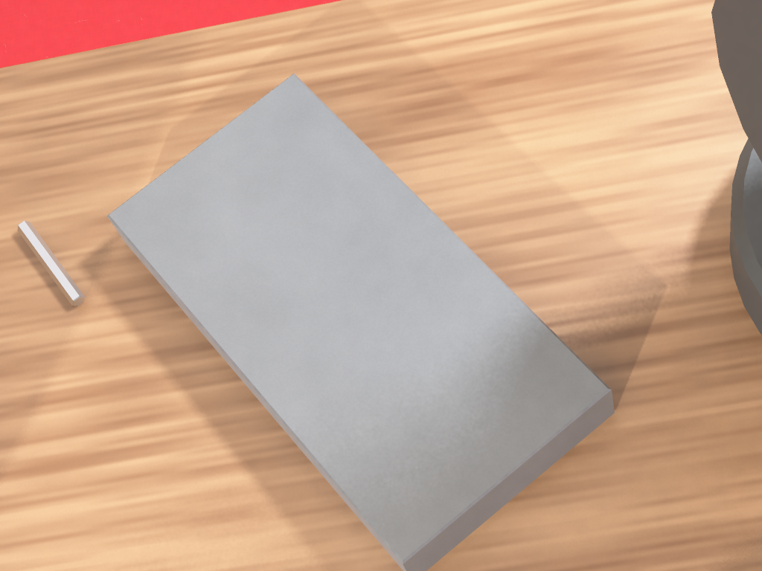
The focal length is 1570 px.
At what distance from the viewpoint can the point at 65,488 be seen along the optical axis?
57.3 cm

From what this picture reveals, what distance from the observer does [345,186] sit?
58.4 centimetres

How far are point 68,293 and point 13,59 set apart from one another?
1283mm

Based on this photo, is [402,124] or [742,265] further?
[402,124]

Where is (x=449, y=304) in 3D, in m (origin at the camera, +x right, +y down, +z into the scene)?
(0.024, 0.007, 0.554)

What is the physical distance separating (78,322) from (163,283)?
4.3cm

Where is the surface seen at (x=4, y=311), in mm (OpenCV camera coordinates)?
(-147, 10, 613)

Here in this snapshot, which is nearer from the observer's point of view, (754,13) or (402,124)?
(754,13)

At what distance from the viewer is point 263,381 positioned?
0.553 meters

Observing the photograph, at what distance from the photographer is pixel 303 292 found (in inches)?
22.32

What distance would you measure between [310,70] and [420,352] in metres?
0.150

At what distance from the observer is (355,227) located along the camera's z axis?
0.575 meters

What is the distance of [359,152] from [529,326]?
0.098 meters

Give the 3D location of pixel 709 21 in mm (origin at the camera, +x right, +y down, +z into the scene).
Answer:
(129, -103, 615)

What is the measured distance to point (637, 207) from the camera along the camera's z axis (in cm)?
58.3

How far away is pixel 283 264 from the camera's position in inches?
22.59

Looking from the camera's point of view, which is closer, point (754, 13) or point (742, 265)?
point (754, 13)

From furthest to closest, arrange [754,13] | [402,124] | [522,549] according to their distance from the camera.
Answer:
[402,124] → [522,549] → [754,13]

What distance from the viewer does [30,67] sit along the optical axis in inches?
26.22

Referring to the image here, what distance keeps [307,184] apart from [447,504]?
139mm

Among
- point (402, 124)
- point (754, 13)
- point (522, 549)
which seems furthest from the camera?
point (402, 124)

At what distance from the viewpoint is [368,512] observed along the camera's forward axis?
1.720ft

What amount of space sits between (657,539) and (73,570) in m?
0.205
